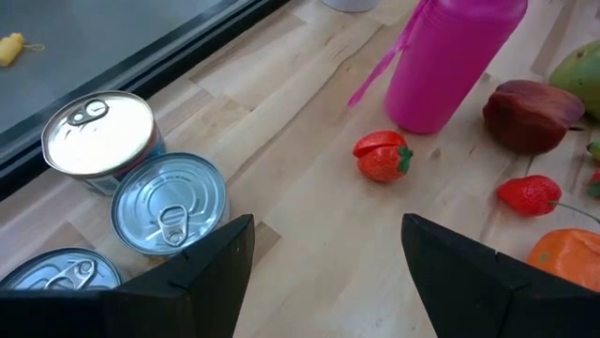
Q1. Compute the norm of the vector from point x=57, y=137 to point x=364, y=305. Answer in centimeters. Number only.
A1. 27.9

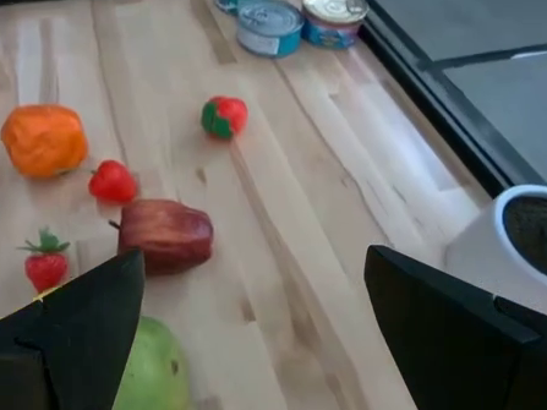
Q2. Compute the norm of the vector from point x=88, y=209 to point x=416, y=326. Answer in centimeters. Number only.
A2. 33.5

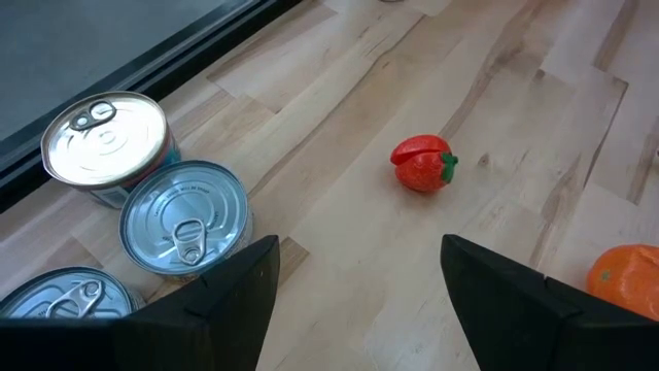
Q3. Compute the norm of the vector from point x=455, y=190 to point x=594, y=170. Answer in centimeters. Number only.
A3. 13.7

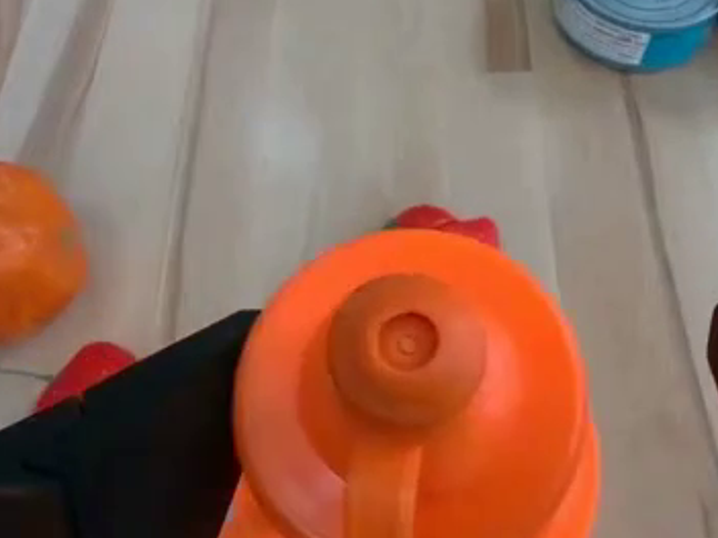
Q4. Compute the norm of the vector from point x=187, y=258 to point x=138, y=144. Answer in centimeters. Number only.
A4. 6.8

